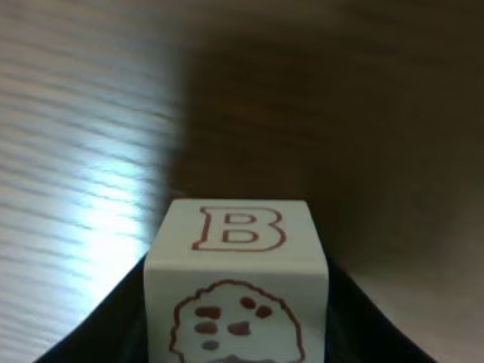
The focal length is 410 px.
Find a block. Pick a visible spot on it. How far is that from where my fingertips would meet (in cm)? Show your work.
Where the fingertips would meet: pixel (228, 284), depth ≈ 9.5 cm
Block: pixel (235, 266), depth ≈ 6.8 cm
Ahead = object depth − fingertip depth = 6.8 − 9.5 = -2.7 cm
Right of the fingertips ≈ 0.1 cm
Down from the fingertips ≈ -1.3 cm
Total distance = √(ahead² + right² + down²) = √((-2.7)² + 0.1² + (-1.3)²) = 3.0 cm
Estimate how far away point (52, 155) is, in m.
0.093
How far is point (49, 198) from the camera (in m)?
0.096
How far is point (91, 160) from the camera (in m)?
0.093
